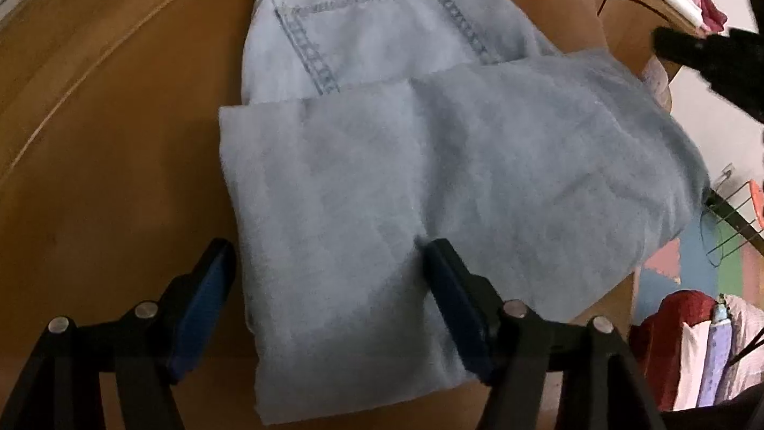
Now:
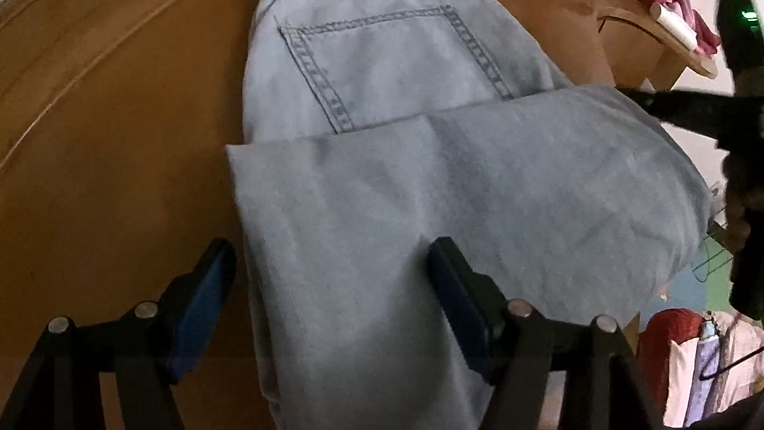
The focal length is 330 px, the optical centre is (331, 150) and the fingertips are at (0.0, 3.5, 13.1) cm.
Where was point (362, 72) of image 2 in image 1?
[352, 45]
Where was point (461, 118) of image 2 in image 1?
[440, 78]
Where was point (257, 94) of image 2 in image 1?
[254, 67]
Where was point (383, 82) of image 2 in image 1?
[370, 53]
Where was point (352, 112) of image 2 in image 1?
[340, 79]
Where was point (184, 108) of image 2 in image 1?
[189, 86]
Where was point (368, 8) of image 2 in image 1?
out of view
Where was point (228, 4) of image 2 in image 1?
out of view
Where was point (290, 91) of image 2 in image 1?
[283, 63]
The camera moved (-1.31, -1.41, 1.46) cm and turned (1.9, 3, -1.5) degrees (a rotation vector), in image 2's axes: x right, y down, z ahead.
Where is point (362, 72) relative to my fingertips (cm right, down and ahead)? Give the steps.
Match in image 1: (352, 45)
Lens distortion: small
With the camera's turn undone = (352, 45) rotated by (-1.9, -3, 1.5) degrees = (337, 57)
Shift in x = 337 − 362 = -25 px
Pixels from centre = 337 − 331 = 6 px
Depth = (focal length × move right − pixels from centre × move ahead) ÷ shift = (330 × (-1.31) − 6 × 1.46) ÷ (-25) = (-432.3 − 8.76) ÷ (-25) = -441.06 ÷ (-25) = 17.6 cm
Right of the camera = (x − centre x) × depth ÷ focal length = (362 − 331) × 17.6 ÷ 330 = 1.7 cm
Down from the camera = (y − centre y) × depth ÷ focal length = (72 − 150) × 17.6 ÷ 330 = -4.2 cm
From the fingertips = (right, down, depth) − fingertips = (1.7, -4.2, 17.6) − (0.0, 3.5, 13.1) = (1.7, -7.7, 4.5) cm
Between the fingers? no
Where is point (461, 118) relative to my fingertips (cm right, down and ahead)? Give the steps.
Match in image 1: (440, 78)
Lens distortion: small
With the camera's turn undone = (440, 78) rotated by (-1.9, -3, 1.5) degrees = (422, 93)
Shift in x = 422 − 461 = -39 px
Pixels from centre = 422 − 331 = 91 px
Depth = (focal length × move right − pixels from centre × move ahead) ÷ shift = (330 × (-1.31) − 91 × 1.46) ÷ (-39) = (-432.3 − 132.86) ÷ (-39) = -565.16 ÷ (-39) = 14.5 cm
Right of the camera ≈ 6.1 cm
Down from the camera ≈ -1.5 cm
From the fingertips = (right, down, depth) − fingertips = (6.1, -1.5, 14.5) − (0.0, 3.5, 13.1) = (6.1, -5.0, 1.4) cm
Between the fingers? no
